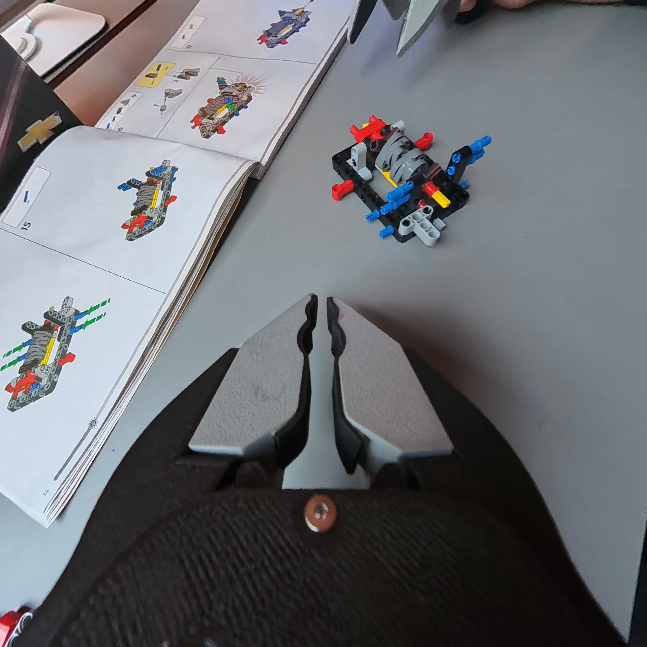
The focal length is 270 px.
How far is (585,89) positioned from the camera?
211 mm

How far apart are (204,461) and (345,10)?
420mm

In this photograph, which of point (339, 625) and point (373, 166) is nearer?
point (339, 625)

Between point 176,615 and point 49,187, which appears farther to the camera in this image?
point 49,187

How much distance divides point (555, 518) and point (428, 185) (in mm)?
185

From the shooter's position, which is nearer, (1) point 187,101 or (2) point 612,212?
(2) point 612,212

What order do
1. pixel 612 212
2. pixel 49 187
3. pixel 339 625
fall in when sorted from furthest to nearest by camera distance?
1. pixel 49 187
2. pixel 612 212
3. pixel 339 625

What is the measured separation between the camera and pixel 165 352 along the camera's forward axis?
0.176 meters

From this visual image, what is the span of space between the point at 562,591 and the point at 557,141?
267mm

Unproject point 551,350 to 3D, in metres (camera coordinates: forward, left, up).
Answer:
(0.149, -0.125, -0.015)

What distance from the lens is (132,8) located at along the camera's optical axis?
352 mm

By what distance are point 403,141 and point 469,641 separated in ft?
0.703

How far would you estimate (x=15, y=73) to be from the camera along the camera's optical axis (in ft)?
0.696

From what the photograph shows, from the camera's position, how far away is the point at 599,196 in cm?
17.8

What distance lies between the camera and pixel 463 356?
0.153 meters

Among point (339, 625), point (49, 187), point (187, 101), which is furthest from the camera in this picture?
point (187, 101)

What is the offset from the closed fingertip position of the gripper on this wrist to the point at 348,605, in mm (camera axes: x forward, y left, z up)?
(-112, -4, -56)

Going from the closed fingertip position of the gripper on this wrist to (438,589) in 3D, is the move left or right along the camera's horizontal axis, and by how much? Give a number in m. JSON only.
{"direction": "right", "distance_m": 0.018}

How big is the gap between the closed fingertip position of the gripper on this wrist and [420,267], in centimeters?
7.0

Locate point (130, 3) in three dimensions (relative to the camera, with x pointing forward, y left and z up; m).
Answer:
(0.357, 0.253, 0.421)

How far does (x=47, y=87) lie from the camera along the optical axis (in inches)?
8.99

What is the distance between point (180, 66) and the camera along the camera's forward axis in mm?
280

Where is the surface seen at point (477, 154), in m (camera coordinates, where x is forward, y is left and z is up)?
(0.163, -0.093, 0.102)

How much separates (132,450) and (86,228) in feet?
0.762

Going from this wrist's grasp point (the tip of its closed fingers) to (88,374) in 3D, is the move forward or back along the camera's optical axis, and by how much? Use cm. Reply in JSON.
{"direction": "forward", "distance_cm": 2.1}

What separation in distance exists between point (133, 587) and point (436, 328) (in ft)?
0.517

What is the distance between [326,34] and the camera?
270 mm
